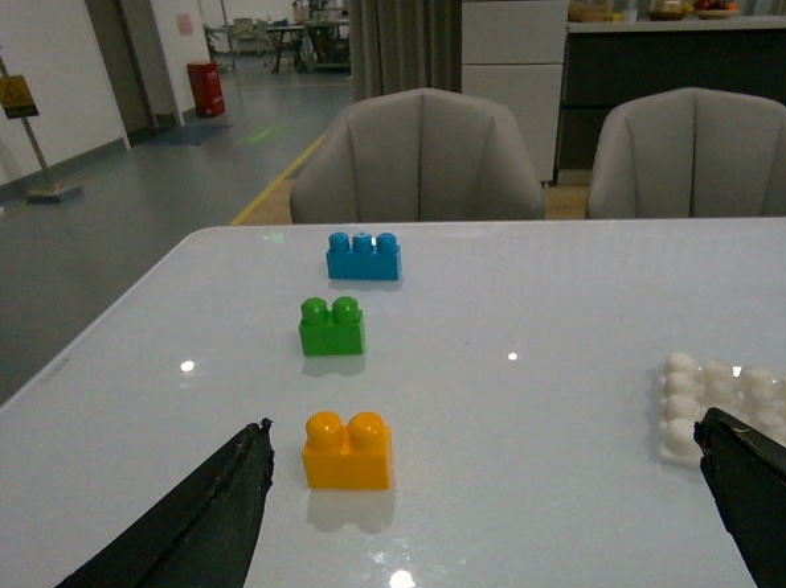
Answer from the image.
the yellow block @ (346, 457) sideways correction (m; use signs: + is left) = 0.066
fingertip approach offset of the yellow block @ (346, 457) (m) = 0.204
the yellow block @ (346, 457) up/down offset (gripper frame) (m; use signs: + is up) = -0.225
